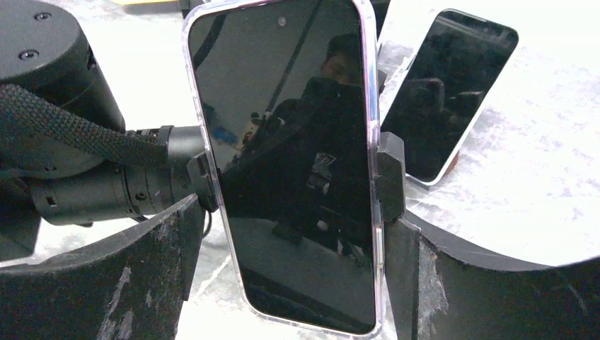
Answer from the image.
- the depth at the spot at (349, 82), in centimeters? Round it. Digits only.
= 11
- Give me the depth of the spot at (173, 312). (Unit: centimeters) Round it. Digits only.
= 11
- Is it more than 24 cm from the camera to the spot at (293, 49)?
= no
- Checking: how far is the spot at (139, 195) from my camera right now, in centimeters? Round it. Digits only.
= 18
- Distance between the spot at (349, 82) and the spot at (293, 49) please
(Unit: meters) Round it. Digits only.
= 0.02
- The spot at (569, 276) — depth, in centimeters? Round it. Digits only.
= 4
